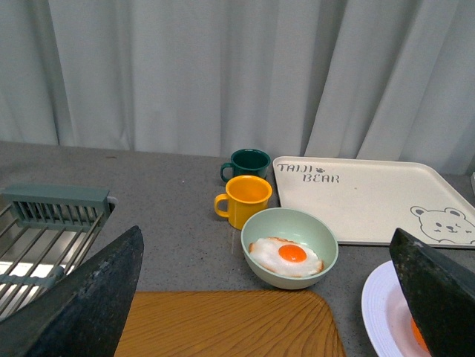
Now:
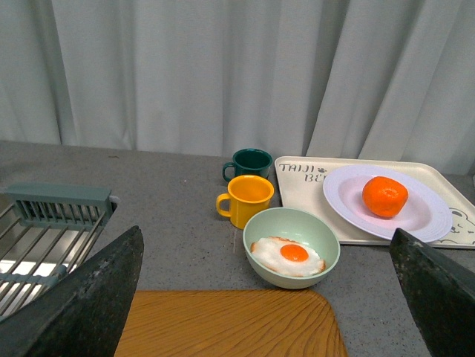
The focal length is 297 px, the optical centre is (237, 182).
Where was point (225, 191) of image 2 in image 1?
[224, 191]
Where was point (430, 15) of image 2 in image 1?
[427, 15]
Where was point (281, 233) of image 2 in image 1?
[279, 233]
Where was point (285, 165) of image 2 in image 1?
[283, 165]
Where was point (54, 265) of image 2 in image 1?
[51, 266]
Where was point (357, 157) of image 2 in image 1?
[355, 157]
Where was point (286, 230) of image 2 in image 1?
[284, 230]
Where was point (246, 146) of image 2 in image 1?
[244, 147]
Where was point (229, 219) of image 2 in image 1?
[227, 219]
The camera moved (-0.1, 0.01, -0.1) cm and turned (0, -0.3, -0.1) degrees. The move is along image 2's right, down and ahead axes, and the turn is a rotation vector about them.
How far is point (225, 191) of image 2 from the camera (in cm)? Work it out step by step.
Same point in image 1: (224, 191)
Lens distortion: small
With the camera's turn undone = (224, 191) rotated by (0, 0.3, 0.1) degrees = (226, 191)
Parallax in x = 226 - 225 = 1 px, too small to triangulate
Depth: about 60.0 cm
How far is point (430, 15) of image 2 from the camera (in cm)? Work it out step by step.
Same point in image 1: (427, 15)
Lens distortion: small
With the camera's turn undone = (427, 15) rotated by (0, 0.3, 0.1) degrees = (429, 15)
Parallax in x = 429 - 430 = -1 px, too small to triangulate
Depth: about 51.2 cm
